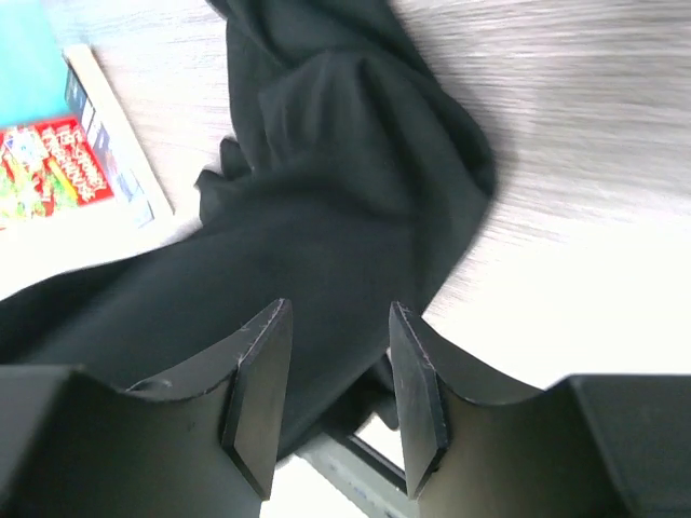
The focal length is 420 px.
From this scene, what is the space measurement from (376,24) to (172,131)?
292 millimetres

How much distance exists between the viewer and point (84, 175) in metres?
0.63

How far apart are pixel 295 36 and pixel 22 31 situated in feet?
1.75

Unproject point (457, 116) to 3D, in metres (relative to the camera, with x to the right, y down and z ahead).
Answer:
(0.052, -0.068, 0.200)

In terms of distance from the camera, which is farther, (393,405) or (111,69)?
(111,69)

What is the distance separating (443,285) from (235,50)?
202 millimetres

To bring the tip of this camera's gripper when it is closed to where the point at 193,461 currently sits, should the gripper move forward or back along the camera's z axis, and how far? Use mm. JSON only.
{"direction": "back", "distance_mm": 89}

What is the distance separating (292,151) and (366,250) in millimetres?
83

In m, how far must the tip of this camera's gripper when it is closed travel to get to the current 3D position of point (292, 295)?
0.09

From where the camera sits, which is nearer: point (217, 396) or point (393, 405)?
point (217, 396)

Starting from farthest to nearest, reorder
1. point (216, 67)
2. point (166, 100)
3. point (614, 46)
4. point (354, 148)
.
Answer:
point (166, 100) > point (216, 67) > point (354, 148) > point (614, 46)

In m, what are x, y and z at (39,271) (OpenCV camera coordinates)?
(-0.484, 0.020, 0.658)

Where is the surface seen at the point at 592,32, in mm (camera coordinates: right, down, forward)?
(90, -83, 153)

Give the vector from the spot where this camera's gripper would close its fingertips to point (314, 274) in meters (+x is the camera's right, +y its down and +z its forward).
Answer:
(-0.016, -0.009, 0.092)

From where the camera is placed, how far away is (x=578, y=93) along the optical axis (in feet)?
0.54

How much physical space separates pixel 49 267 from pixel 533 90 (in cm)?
74.2

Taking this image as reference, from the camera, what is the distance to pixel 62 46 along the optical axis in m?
0.55

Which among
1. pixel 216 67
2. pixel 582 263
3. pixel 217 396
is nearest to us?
pixel 217 396

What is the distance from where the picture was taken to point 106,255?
2.357 feet

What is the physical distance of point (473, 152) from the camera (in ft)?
0.67

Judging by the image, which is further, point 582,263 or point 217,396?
point 582,263

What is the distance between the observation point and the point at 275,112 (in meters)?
0.27

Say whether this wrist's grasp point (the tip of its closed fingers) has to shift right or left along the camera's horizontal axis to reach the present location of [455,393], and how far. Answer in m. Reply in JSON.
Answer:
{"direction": "right", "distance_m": 0.020}

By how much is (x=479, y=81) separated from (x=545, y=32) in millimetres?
33

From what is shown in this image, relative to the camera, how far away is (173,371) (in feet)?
0.27

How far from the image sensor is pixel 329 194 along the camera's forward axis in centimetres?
25.4

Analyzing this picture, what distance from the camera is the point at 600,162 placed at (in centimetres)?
17.0
